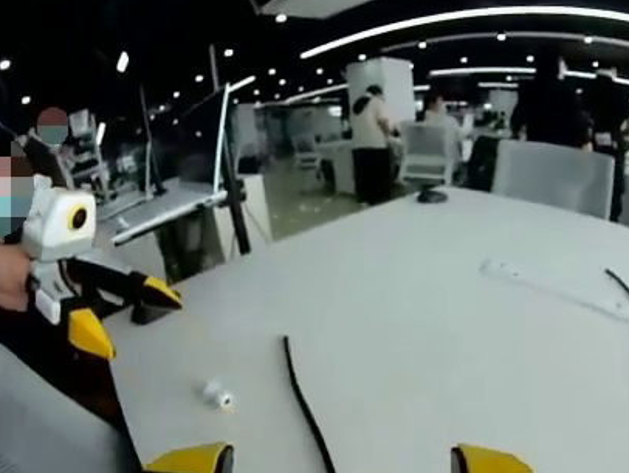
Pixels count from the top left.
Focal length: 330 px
The photo places the surface at (450,242) at a depth of 66.3 cm.
The distance from the camera to the gland at pixel (217,396) is 31.8 cm.
The distance from the gland at pixel (217,396) to the surface at (481,227) is 69.4 cm.
The vector from the surface at (491,323) to the surface at (330,315) has a length of 22.6 cm.
